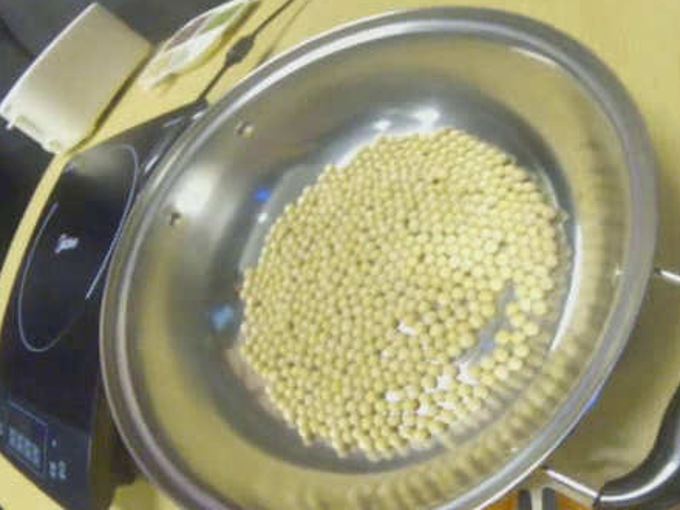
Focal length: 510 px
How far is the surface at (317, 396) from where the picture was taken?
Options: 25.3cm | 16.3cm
25.3cm
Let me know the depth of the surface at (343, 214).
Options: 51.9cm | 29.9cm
29.9cm
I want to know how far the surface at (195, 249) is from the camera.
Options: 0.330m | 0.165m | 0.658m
0.330m
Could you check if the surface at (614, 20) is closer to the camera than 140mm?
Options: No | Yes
No
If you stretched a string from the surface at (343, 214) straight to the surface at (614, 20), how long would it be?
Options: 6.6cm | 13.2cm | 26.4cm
26.4cm
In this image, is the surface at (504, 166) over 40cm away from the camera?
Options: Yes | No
No
